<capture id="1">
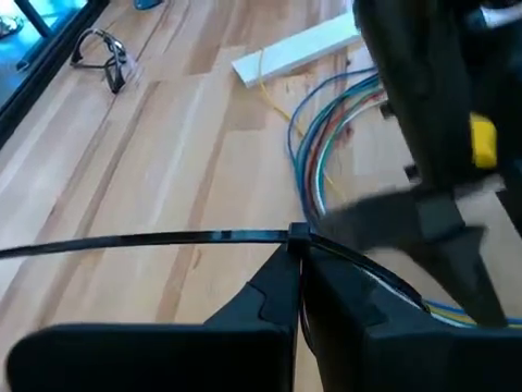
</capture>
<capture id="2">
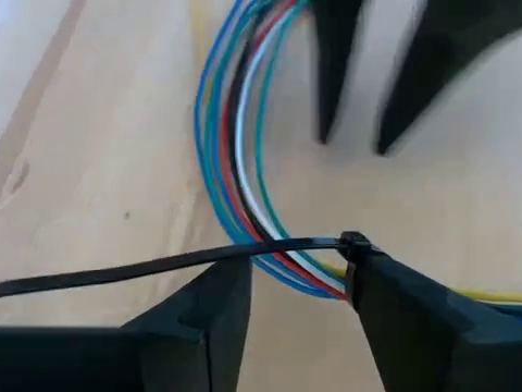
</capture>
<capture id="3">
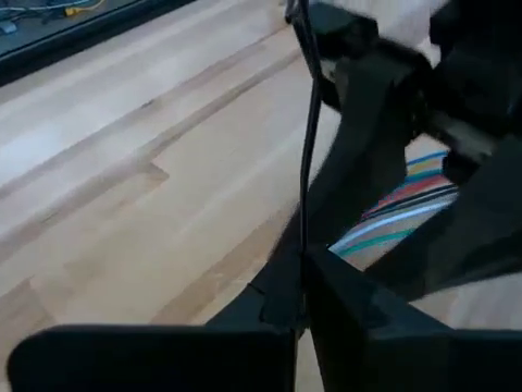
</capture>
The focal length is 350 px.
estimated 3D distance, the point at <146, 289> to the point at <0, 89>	0.272 metres
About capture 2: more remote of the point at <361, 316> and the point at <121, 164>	the point at <121, 164>
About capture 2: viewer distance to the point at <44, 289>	0.149 metres
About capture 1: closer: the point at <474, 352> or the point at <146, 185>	the point at <474, 352>
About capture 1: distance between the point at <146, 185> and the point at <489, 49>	0.285 metres
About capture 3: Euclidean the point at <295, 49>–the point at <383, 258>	0.283 metres
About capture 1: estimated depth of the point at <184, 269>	0.276 metres
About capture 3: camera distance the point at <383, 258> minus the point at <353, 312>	0.050 metres
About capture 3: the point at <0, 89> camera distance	0.324 metres
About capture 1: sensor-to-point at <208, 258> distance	0.277 metres
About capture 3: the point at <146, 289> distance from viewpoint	0.186 metres
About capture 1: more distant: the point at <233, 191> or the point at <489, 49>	the point at <233, 191>
